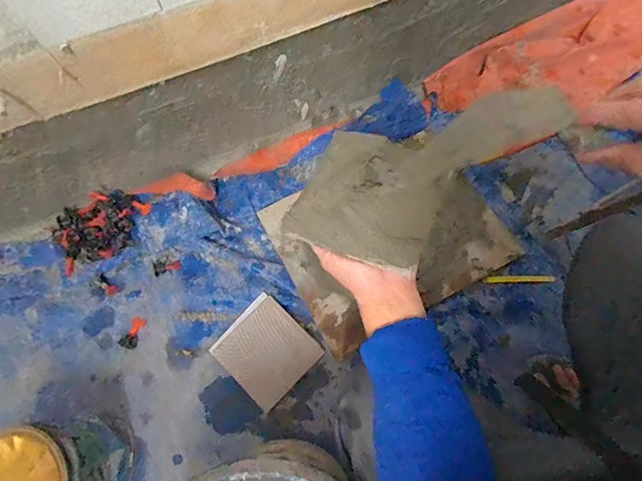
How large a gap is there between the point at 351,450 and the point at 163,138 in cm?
61.1

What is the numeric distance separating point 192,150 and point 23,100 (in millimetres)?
292

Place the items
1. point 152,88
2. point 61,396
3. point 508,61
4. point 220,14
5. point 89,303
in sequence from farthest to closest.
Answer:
point 508,61 → point 89,303 → point 61,396 → point 152,88 → point 220,14

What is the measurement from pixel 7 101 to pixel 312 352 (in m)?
0.595

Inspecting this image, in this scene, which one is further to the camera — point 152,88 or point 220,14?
point 152,88

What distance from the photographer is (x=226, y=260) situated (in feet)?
2.497

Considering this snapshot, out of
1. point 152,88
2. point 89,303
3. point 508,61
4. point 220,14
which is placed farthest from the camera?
point 508,61

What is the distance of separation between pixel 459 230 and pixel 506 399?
315 mm

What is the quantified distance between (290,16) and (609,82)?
30.20 inches

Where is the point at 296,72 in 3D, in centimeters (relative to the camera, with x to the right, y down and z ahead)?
(-4.6, -31.2, 70.6)

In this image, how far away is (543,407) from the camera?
0.663 meters

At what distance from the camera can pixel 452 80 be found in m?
0.848

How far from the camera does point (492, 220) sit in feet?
2.550

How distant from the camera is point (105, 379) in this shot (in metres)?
0.695

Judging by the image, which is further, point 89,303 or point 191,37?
point 89,303

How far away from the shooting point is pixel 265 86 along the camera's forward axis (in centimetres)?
70.0

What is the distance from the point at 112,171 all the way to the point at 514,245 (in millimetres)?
807

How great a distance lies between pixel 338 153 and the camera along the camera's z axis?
43.3 cm

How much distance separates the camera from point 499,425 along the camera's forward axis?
25.94 inches

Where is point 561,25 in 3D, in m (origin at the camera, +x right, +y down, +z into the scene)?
(0.549, -0.493, 0.870)

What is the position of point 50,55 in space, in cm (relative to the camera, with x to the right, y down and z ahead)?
(-34.2, -23.4, 48.1)

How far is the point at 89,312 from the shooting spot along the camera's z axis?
74.1 cm

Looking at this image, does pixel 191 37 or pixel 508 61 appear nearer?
pixel 191 37
